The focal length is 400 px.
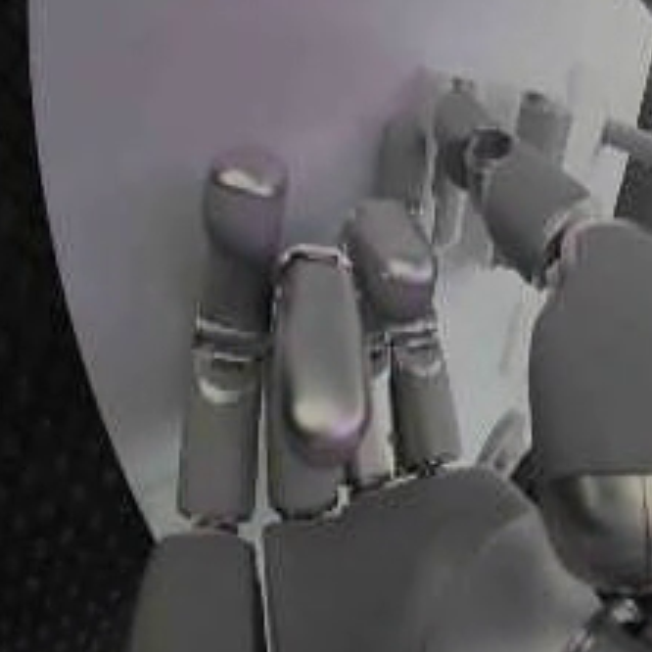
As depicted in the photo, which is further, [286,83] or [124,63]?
[286,83]

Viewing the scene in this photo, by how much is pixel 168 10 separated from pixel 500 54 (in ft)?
0.400

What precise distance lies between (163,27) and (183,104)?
0.015 metres

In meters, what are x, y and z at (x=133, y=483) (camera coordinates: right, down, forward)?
(-0.064, 0.041, 0.125)

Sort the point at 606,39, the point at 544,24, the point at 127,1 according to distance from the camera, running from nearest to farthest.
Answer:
1. the point at 127,1
2. the point at 544,24
3. the point at 606,39

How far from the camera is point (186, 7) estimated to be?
7.8 cm

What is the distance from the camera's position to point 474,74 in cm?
12.7

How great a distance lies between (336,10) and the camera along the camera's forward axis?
9.4cm

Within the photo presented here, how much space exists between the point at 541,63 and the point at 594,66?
0.063 m

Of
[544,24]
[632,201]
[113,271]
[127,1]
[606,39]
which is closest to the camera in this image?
[127,1]

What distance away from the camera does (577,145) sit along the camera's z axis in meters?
0.183

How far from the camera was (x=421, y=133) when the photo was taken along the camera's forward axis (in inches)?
5.02

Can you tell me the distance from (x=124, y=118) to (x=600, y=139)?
0.258 meters

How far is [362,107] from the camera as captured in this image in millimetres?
112

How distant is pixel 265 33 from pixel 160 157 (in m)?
0.035

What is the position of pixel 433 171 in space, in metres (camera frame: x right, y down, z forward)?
(0.039, -0.046, 0.137)

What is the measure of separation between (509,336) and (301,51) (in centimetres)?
20.0

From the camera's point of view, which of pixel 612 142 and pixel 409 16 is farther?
pixel 612 142

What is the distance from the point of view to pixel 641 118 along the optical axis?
9.75 inches

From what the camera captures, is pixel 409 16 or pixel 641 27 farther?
pixel 641 27

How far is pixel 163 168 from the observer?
0.303ft

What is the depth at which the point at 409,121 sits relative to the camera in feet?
0.403

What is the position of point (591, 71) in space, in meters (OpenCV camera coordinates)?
(0.144, -0.114, 0.164)
